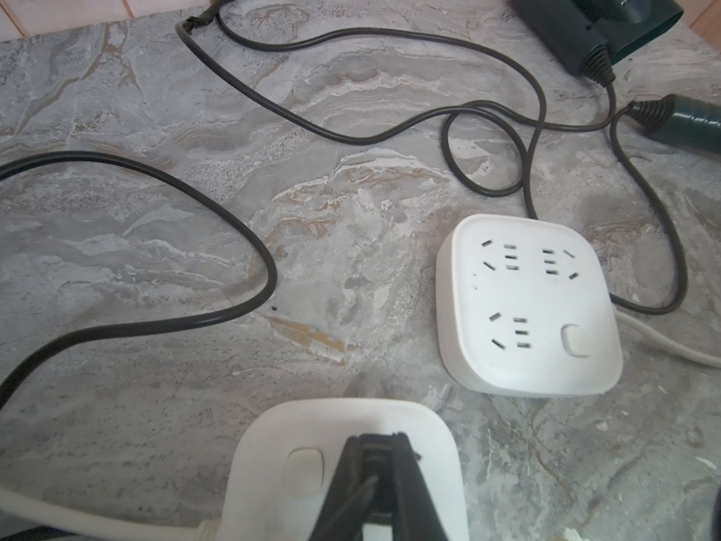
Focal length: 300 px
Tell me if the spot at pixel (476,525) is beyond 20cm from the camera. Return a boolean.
False
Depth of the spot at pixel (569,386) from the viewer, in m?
0.145m.
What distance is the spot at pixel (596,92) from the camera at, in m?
0.290m.
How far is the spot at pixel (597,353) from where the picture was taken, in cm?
15.3cm.
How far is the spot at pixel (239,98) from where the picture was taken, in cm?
23.2cm.
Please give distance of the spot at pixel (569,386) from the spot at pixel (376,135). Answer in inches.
7.7in.
